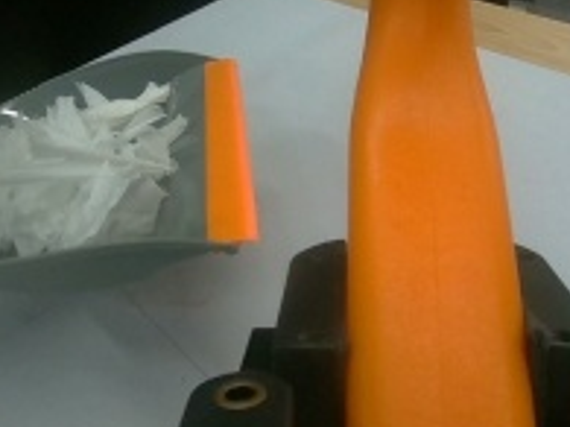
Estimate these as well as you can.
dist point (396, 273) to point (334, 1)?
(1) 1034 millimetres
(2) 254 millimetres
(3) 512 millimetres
3
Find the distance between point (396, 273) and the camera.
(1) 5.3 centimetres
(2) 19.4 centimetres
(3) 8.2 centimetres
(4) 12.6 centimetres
3
